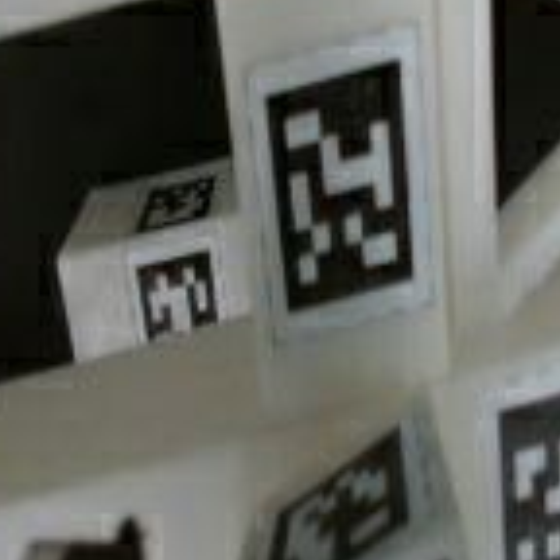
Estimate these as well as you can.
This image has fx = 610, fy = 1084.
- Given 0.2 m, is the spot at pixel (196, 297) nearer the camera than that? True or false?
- True
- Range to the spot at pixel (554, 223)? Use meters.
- The spot at pixel (554, 223) sits about 0.100 m away.
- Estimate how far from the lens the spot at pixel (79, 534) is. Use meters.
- It's roughly 0.104 m from the lens.
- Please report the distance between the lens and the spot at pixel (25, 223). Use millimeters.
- Roughly 197 mm.
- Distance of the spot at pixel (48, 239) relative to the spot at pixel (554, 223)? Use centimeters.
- Roughly 15.3 cm in a straight line.
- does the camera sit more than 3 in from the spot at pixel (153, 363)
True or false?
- True
